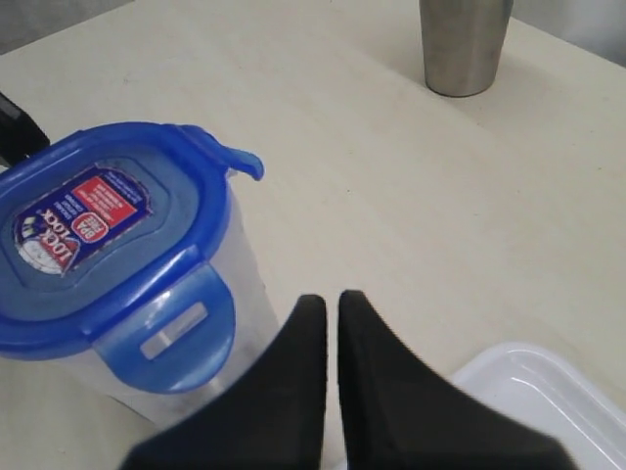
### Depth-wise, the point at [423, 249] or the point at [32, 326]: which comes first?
The point at [32, 326].

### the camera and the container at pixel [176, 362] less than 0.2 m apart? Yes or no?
Yes.

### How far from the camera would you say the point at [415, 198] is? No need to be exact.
0.37 m.

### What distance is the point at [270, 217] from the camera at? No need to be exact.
0.38 m.

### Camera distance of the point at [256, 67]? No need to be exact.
0.53 m.

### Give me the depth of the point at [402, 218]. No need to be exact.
0.36 m.

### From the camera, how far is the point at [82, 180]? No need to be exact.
0.15 m.

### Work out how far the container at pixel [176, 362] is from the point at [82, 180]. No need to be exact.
0.07 m.

